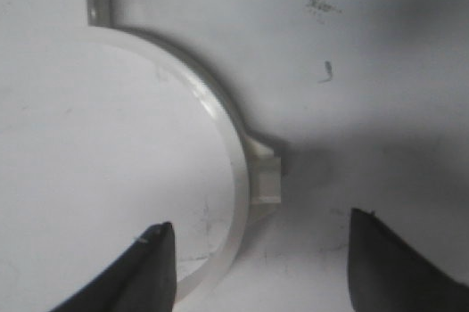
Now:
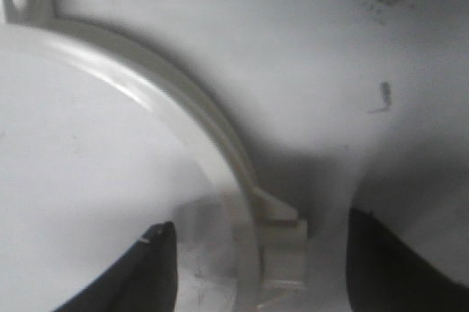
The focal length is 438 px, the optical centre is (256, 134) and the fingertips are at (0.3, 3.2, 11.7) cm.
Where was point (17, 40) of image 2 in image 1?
[93, 36]
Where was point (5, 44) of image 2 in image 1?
[86, 38]
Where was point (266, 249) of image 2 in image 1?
[254, 175]
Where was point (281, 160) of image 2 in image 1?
[263, 119]
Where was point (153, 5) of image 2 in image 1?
[176, 17]
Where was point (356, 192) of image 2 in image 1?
[315, 140]
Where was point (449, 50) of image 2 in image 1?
[367, 40]
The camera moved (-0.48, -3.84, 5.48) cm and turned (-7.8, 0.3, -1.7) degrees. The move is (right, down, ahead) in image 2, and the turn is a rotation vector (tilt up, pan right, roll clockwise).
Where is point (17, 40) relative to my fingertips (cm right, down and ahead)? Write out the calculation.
Match in image 1: (93, 36)
Lens distortion: small
Corrected for the turn = (93, 36) rotated by (7.8, -0.3, 1.7) degrees = (87, -34)
Shift in y = -34 - 40 = -74 px
Pixels from centre = -34 - 134 = -168 px
Depth = (focal length * move down - pixels from centre * move ahead) / shift = (438 * (-3.84) - (-168) * 5.48) / (-74) = (-1681.92 - (-920.64)) / (-74) = -761.28 / (-74) = 10.3 cm
Right of the camera = (x - centre x) * depth / focal length = (17 - 256) * 10.3 / 438 = -5.6 cm
Down from the camera = (y - centre y) * depth / focal length = (40 - 134) * 10.3 / 438 = -2.2 cm
Offset = (right, down, depth) - fingertips = (-5.6, -2.2, 10.3) - (0.3, 3.2, 11.7) = (-5.9, -5.4, -1.4) cm
Would the fingertips close on that exact spot? no
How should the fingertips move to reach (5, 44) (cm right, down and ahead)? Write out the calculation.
Match in image 1: (86, 38)
Lens distortion: small
Corrected for the turn = (86, 38) rotated by (7.8, -0.3, 1.7) degrees = (80, -32)
Shift in y = -32 - 44 = -76 px
Pixels from centre = -32 - 134 = -166 px
Depth = (focal length * move down - pixels from centre * move ahead) / shift = (438 * (-3.84) - (-166) * 5.48) / (-76) = (-1681.92 - (-909.68)) / (-76) = -772.24 / (-76) = 10.2 cm
Right of the camera = (x - centre x) * depth / focal length = (5 - 256) * 10.2 / 438 = -5.8 cm
Down from the camera = (y - centre y) * depth / focal length = (44 - 134) * 10.2 / 438 = -2.1 cm
Offset = (right, down, depth) - fingertips = (-5.8, -2.1, 10.2) - (0.3, 3.2, 11.7) = (-6.1, -5.3, -1.5) cm
Would the fingertips close on that exact spot? no
